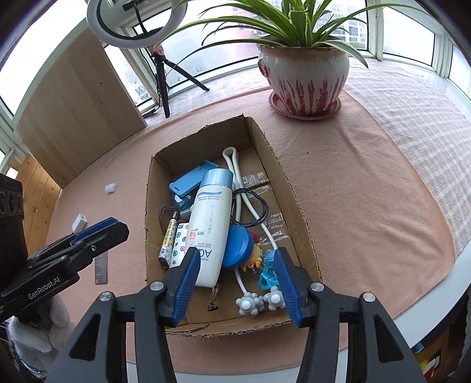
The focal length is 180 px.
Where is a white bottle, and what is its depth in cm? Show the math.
Position in the image: (210, 220)
Opposite edges: (188, 223), (228, 230)
Apparent size = √((228 - 188)² + (230 - 223)²) = 41 px
Actual size ≈ 4.5 cm
Distance = focal length · actual size / apparent size = 180 · 4.5 / 41 = 19.8 cm
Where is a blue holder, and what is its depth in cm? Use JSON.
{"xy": [190, 181], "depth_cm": 26.6}
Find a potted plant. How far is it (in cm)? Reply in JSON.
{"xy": [305, 64], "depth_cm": 18.4}
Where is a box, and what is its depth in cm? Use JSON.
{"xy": [260, 169], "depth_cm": 26.5}
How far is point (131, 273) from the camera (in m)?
0.252
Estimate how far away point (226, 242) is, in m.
0.186
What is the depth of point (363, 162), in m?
0.227
